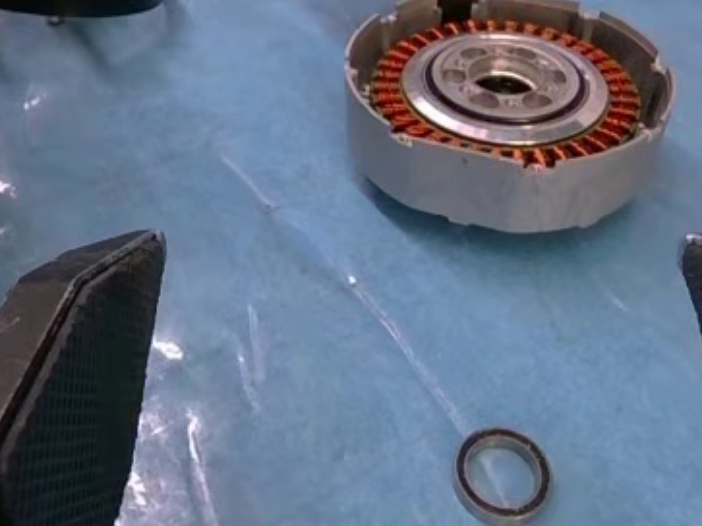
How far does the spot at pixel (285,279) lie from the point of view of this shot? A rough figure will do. From the look of it, the spot at pixel (285,279) is 8 inches from the camera.
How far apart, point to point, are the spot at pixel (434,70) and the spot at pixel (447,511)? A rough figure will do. The estimated distance from the spot at pixel (447,511) to the spot at pixel (434,70) is 5 inches.
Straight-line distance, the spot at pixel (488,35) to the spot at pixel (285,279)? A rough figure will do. A string stretched from the spot at pixel (488,35) to the spot at pixel (285,279) would measure 4 inches.
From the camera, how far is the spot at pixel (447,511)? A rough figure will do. The spot at pixel (447,511) has a depth from the camera of 6 inches.
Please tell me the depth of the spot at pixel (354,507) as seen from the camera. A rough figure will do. Along the camera's viewing axis, the spot at pixel (354,507) is 6 inches out.
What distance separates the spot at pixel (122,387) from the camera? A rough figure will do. The estimated depth of the spot at pixel (122,387) from the camera is 3 inches.
